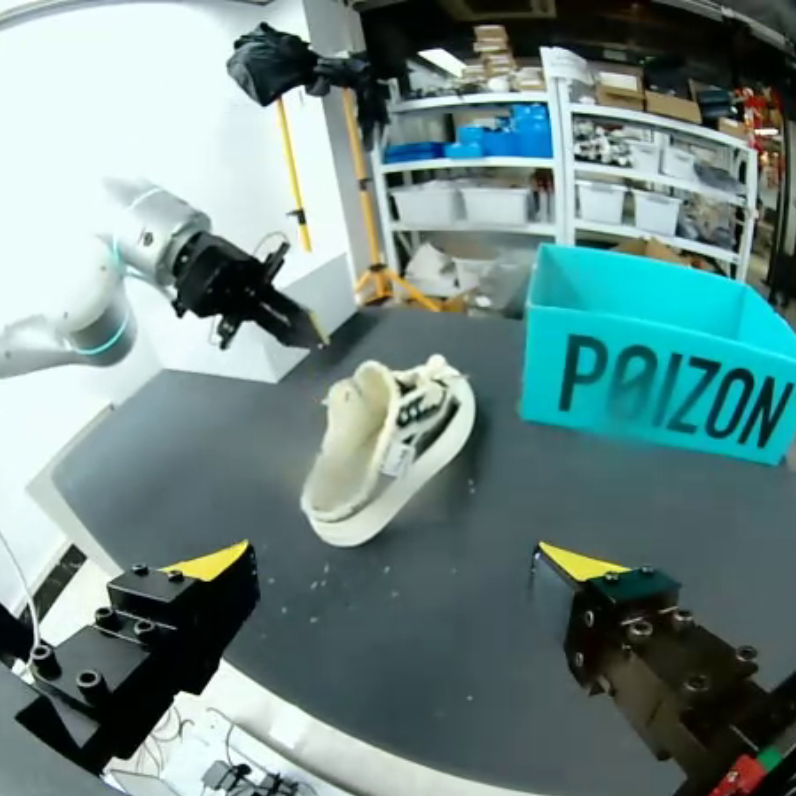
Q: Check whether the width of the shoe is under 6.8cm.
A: no
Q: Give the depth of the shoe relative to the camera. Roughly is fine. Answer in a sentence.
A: Measured from the camera, the shoe is 34cm away.
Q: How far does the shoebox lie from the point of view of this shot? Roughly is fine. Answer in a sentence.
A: The shoebox lies at roughly 33cm from the camera.
